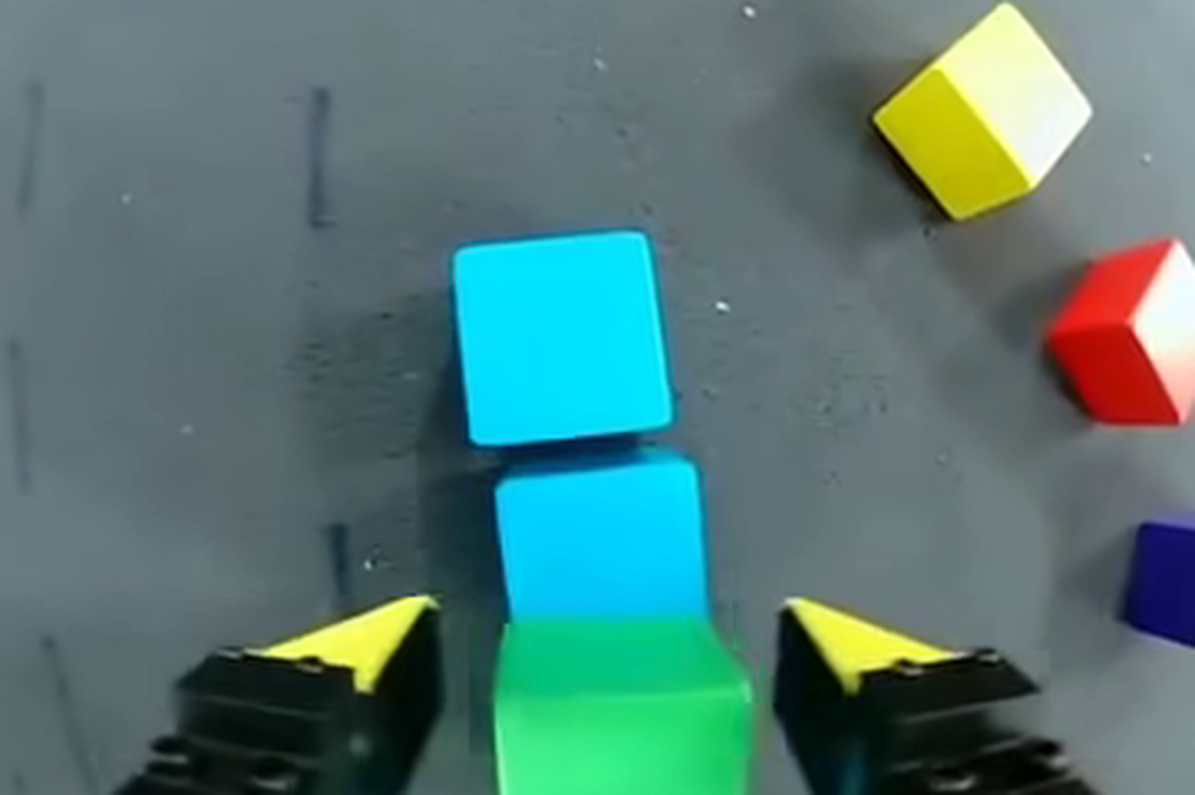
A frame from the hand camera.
Suppose the yellow cube at (x=995, y=110) and the blue cube at (x=562, y=357) trade spots. Would the yellow cube at (x=995, y=110) then be the one farther right in the image? No
At a constant speed, which of the green cube at (x=622, y=714) or the yellow cube at (x=995, y=110) would the camera reach sooner if heading straight for it? The green cube
If you index the photo as a matrix with rows counted from the top, does the blue cube at (x=562, y=357) sit in an earlier row than the green cube at (x=622, y=714)? Yes
Putting the green cube at (x=622, y=714) into the spot the yellow cube at (x=995, y=110) currently occupies means moving it which way in the image, left or right? Right
In pixel coordinates where y counts downward from the top row, which of the blue cube at (x=562, y=357) or the yellow cube at (x=995, y=110) has the smaller y value? The yellow cube
